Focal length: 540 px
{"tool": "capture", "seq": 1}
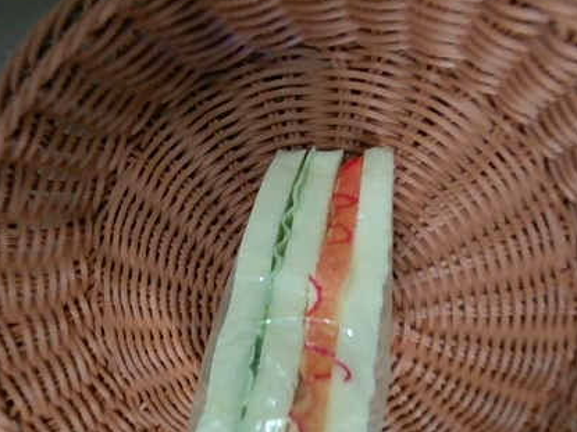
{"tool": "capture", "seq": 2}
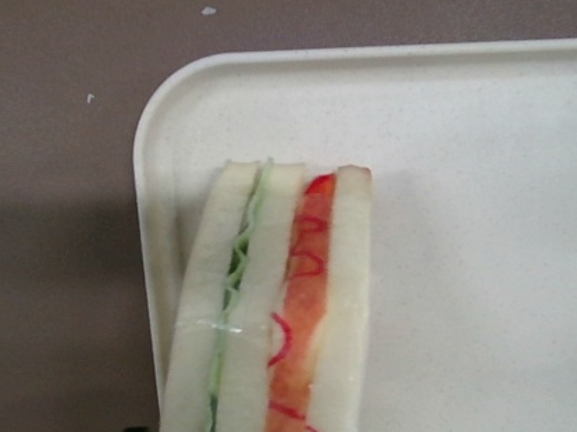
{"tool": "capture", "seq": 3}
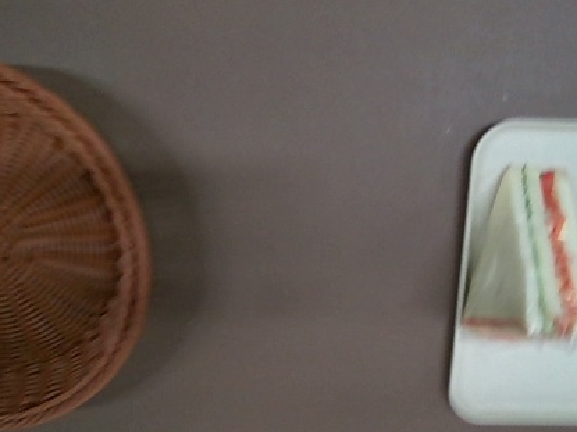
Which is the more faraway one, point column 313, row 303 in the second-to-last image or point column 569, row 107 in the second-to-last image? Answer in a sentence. Point column 569, row 107 in the second-to-last image is more distant.
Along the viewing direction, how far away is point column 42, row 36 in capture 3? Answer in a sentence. I'd say 438 millimetres.
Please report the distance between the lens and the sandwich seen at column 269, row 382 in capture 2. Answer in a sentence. Its depth is about 131 millimetres.
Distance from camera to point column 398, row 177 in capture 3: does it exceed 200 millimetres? yes
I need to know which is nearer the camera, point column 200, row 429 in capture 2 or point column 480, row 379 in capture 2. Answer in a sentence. Point column 200, row 429 in capture 2 is the nearer one.
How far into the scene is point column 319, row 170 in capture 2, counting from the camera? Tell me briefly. Around 194 millimetres.
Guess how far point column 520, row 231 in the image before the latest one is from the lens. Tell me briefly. Close to 194 millimetres.
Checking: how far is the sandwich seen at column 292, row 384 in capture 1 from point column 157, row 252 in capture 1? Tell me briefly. approx 111 millimetres
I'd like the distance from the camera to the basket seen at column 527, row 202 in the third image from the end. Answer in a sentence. The depth is 218 millimetres.
